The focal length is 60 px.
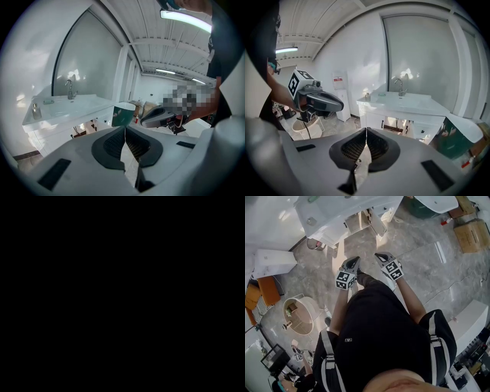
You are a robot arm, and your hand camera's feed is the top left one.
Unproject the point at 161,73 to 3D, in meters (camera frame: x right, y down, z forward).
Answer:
(2.784, -1.766, 3.621)

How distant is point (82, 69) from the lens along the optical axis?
803 mm

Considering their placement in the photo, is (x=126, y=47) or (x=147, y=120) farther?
(x=126, y=47)

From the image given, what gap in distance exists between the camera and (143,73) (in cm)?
412.3

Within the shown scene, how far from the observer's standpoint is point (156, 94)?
4109 millimetres

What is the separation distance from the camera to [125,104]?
6.308 ft

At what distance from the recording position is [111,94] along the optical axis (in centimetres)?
175.9

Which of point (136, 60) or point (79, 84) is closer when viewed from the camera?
point (79, 84)

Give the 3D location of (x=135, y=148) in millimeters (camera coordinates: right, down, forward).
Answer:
(18, 78, 71)

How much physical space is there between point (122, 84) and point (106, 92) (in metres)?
0.97

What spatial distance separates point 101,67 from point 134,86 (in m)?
2.50

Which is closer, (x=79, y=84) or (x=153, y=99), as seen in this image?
(x=79, y=84)

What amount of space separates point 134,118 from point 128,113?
103.9cm

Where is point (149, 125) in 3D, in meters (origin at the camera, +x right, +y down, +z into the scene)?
(0.082, 0.089, 0.166)

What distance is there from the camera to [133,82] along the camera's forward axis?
334.5 centimetres

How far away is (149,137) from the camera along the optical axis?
0.06 metres

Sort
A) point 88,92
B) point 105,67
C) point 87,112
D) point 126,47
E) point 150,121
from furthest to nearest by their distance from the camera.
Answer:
1. point 126,47
2. point 105,67
3. point 88,92
4. point 87,112
5. point 150,121

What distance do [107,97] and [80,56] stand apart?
118.4 centimetres

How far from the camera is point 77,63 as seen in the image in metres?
0.69

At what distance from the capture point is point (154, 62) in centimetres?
270.6

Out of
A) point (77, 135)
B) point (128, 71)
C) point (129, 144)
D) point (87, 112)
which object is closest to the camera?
point (129, 144)

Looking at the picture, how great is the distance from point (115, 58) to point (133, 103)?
1.73 meters

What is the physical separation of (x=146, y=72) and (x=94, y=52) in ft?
14.01
